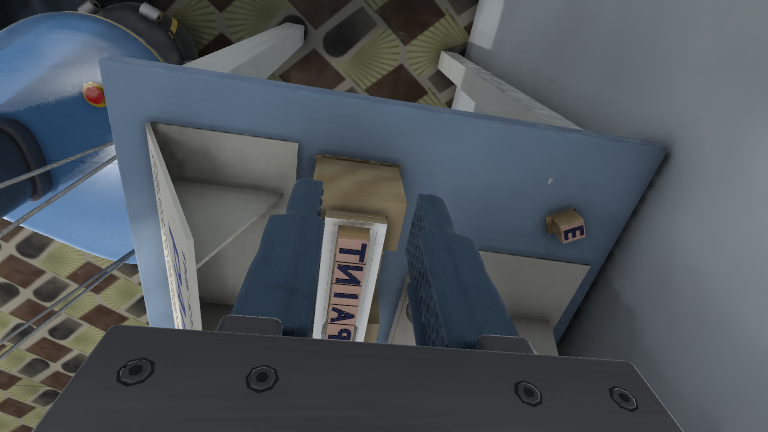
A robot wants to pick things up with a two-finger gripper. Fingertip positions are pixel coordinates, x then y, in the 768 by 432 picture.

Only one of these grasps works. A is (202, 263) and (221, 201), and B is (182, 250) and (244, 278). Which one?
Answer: B

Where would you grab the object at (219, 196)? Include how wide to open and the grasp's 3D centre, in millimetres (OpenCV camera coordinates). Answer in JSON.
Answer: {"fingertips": [[183, 254], [243, 257]], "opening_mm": 34, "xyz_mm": [-100, 23, 222]}

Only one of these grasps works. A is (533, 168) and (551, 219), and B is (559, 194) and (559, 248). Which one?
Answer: B

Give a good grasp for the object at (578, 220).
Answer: [[527, 228], [598, 218]]

